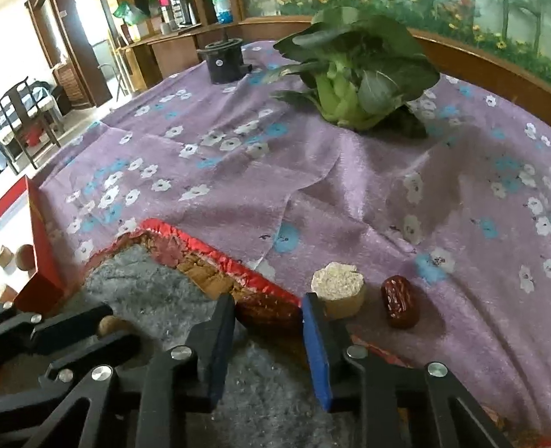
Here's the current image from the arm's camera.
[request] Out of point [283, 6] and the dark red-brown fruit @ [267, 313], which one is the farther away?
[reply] Point [283, 6], by depth.
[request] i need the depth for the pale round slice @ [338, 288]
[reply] Around 12.1 centimetres.
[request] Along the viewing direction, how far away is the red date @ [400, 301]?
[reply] Looks like 11.6 centimetres.
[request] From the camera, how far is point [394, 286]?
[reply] Roughly 12.2 centimetres.
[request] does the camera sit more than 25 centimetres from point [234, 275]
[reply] No.
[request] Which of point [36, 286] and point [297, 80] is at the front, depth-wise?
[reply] Point [36, 286].
